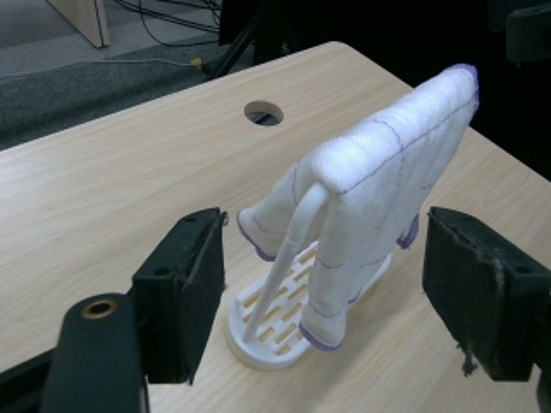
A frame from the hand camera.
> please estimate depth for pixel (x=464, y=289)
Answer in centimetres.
Roughly 7.9 cm
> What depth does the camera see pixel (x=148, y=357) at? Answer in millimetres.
Roughly 72 mm
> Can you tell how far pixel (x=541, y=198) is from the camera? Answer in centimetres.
Roughly 46.0 cm
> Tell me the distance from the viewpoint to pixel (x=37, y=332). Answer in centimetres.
Roughly 26.6 cm
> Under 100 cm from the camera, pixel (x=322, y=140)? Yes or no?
Yes
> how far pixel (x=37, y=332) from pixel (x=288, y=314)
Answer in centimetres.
Roughly 17.7 cm
